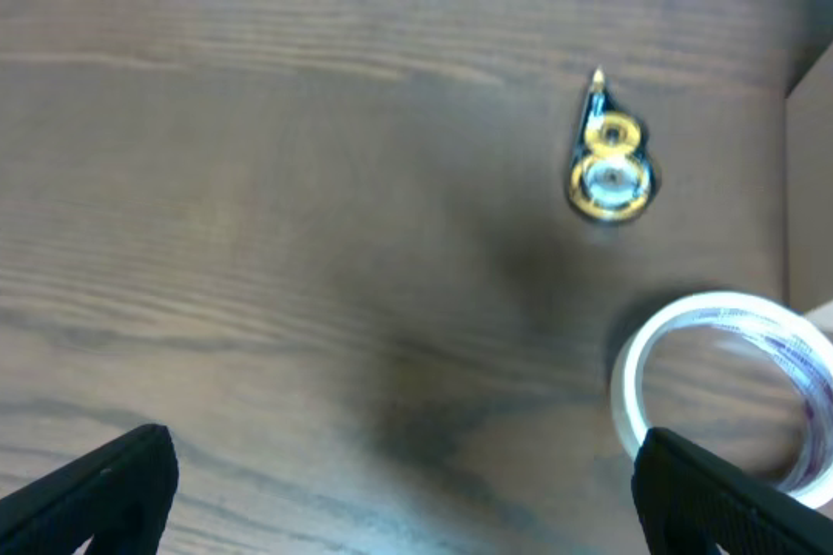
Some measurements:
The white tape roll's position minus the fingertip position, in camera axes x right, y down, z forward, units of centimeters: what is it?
15.1, -1.8, 12.6
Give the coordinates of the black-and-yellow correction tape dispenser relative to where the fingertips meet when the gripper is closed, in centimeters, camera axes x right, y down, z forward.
11.0, -8.0, 16.6
